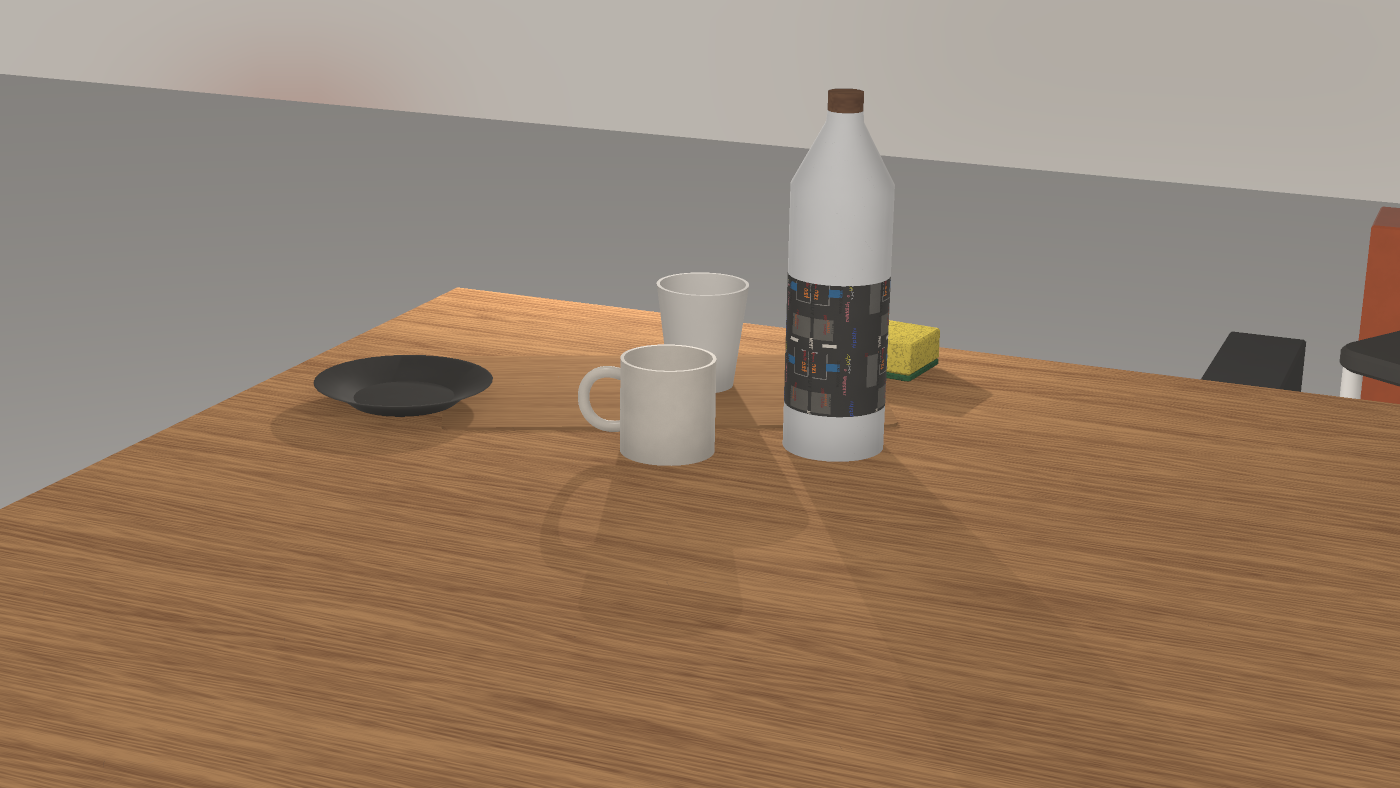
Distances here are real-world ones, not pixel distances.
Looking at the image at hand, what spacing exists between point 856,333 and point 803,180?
136mm

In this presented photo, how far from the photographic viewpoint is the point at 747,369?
210.0 centimetres

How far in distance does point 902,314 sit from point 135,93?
3.632 m

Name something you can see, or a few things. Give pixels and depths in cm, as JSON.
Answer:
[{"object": "cup", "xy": [705, 316], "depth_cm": 199.0}, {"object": "mug", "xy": [660, 404], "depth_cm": 182.1}]

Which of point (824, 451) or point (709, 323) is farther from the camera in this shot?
point (709, 323)

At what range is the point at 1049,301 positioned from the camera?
502.0 centimetres

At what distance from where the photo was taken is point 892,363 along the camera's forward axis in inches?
81.55

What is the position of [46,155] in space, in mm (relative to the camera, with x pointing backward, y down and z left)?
(-6429, -708, 1940)

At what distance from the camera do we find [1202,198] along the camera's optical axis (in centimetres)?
613.0

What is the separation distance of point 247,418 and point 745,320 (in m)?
2.929

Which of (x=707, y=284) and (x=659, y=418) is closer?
(x=659, y=418)

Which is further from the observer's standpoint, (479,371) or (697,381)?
(479,371)

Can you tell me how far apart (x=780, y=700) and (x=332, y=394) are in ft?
2.289

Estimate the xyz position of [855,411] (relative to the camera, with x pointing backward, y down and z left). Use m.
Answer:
(-1.843, 0.015, -0.132)

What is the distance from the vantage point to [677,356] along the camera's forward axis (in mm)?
1889

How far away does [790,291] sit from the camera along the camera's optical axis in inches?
72.44

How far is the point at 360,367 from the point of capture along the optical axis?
2.031 metres

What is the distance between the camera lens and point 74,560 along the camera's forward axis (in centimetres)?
161.2
